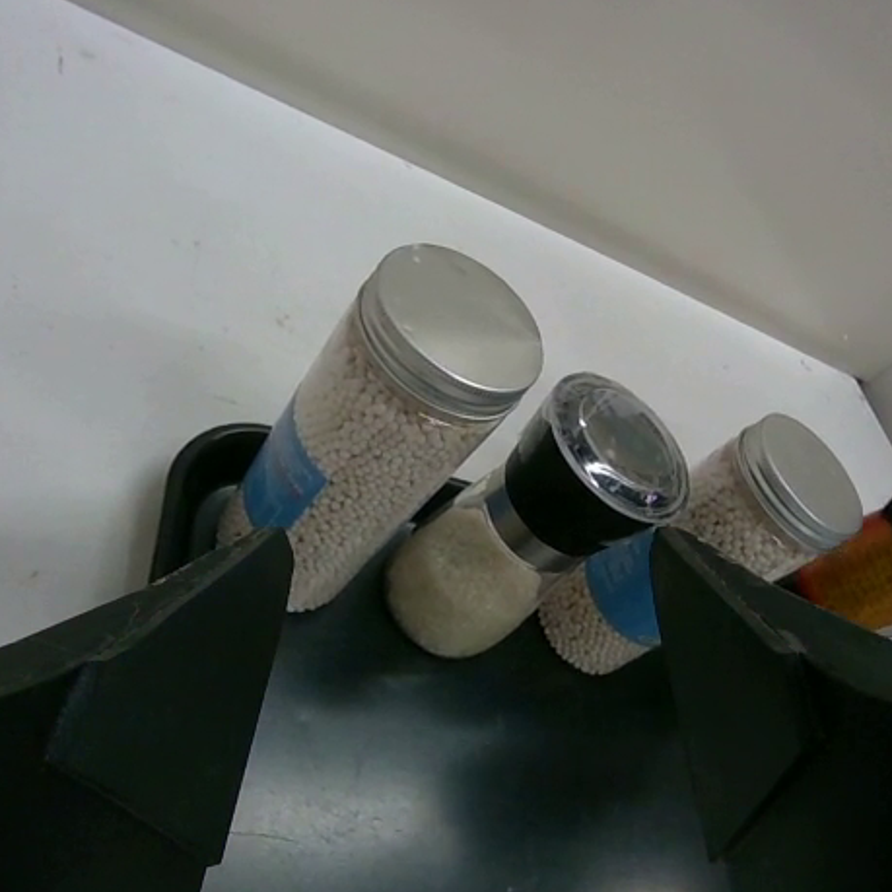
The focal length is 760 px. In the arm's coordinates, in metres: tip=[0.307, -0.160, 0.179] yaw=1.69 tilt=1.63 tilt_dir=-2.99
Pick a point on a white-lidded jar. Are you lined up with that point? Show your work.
White-lidded jar: pixel (434, 352)
Where the gripper would land if lowered straight down: (199, 795)
Offset right in the picture ≈ -0.003 m
Offset up in the picture ≈ 0.072 m
Picture right, in the arm's axes = (cos(yaw), sin(yaw)) = (cos(1.69), sin(1.69)) = (-0.119, 0.993)
Picture up, in the arm's axes = (-sin(yaw), cos(yaw)) = (-0.993, -0.119)
Move = offset right × picture right + offset up × picture up = -0.003 × (-0.119, 0.993) + 0.072 × (-0.993, -0.119) = (-0.071, -0.012) m
Goal = tip + move = (0.307, -0.160) + (-0.071, -0.012) = (0.236, -0.172) m
Length of the move = √((-0.071)² + (-0.012)²) = 0.072 m
Lined up (within 0.02 m)? 0.072 ≥ 0.02, so no
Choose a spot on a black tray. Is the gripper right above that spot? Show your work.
Black tray: pixel (502, 780)
Where the gripper would land if lowered straight down: (199, 795)
Offset right in the picture ≈ 0.119 m
Offset up in the picture ≈ 0.029 m
Picture right, in the arm's axes = (cos(yaw), sin(yaw)) = (cos(1.69), sin(1.69)) = (-0.119, 0.993)
Picture up, in the arm's axes = (-sin(yaw), cos(yaw)) = (-0.993, -0.119)
Move = offset right × picture right + offset up × picture up = 0.119 × (-0.119, 0.993) + 0.029 × (-0.993, -0.119) = (-0.043, 0.115) m
Goal = tip + move = (0.307, -0.160) + (-0.043, 0.115) = (0.264, -0.045) m
Length of the move = √((-0.043)² + 0.115²) = 0.123 m
Lined up (within 0.02 m)? 0.123 ≥ 0.02, so no
